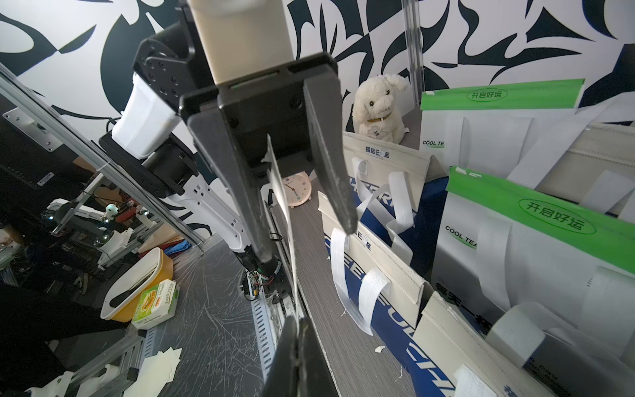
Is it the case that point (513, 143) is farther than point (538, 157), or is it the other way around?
point (513, 143)

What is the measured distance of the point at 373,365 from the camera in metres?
0.40

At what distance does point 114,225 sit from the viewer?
1.13 metres

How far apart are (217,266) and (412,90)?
3.112 ft

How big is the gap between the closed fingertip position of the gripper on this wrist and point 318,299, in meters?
0.47

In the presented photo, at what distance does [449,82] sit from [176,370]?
44.76 inches

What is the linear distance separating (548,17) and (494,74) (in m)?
0.15

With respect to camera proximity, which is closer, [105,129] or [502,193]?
[502,193]

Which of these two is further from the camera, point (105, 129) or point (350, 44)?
point (350, 44)

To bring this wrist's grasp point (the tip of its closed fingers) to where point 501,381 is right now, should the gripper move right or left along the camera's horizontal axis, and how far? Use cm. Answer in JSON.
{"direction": "right", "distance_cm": 14.7}

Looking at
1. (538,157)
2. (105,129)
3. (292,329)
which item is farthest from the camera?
(105,129)

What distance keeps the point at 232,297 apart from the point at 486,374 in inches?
23.90

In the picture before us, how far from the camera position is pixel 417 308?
23.3 cm

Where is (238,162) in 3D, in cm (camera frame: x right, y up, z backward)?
(-3.7, 1.9, -12.1)

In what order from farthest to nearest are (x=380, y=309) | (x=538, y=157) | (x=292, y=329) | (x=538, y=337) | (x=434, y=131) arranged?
1. (x=434, y=131)
2. (x=380, y=309)
3. (x=538, y=157)
4. (x=538, y=337)
5. (x=292, y=329)

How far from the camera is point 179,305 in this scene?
718mm

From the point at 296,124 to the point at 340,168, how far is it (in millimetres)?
53

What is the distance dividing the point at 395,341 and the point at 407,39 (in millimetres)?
868

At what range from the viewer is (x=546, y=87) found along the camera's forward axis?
0.30m

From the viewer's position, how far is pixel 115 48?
1.751 feet

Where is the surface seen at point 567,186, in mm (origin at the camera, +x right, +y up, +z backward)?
(288, 14, -244)

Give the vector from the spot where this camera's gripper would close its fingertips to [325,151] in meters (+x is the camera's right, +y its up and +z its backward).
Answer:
(0.010, 0.075, -0.024)

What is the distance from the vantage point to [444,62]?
717 millimetres

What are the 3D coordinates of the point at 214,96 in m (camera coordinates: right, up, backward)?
(-0.057, 0.060, -0.139)

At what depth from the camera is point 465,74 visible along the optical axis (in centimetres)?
67.6

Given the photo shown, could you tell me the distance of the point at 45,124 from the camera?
555 millimetres

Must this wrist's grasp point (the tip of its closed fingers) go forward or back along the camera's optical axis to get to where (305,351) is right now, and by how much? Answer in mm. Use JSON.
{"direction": "back", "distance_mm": 23}
